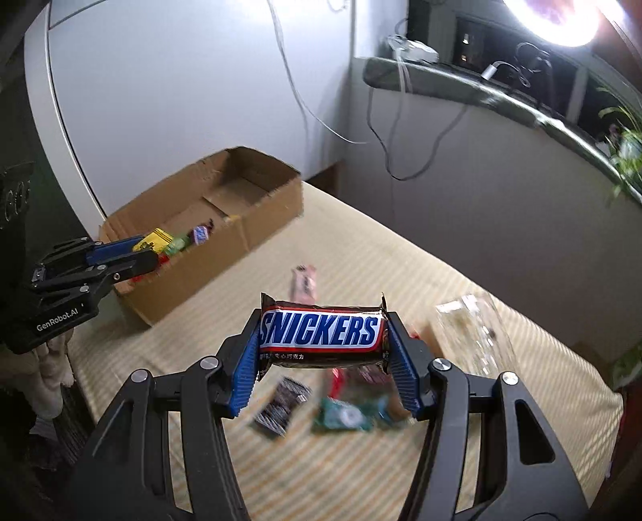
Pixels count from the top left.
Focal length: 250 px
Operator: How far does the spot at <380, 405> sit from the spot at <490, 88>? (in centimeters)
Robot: Just about 58.4 cm.
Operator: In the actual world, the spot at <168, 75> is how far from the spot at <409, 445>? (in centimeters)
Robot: approx 53.5 cm
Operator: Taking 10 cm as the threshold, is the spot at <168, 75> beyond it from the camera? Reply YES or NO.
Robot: YES
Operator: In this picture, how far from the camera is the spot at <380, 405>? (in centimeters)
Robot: The depth is 17.8 cm.
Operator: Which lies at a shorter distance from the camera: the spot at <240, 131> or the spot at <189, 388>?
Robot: Closer: the spot at <189, 388>
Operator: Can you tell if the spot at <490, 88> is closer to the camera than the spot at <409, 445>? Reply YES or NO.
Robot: NO
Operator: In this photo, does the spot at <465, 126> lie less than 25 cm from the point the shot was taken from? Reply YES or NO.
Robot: NO
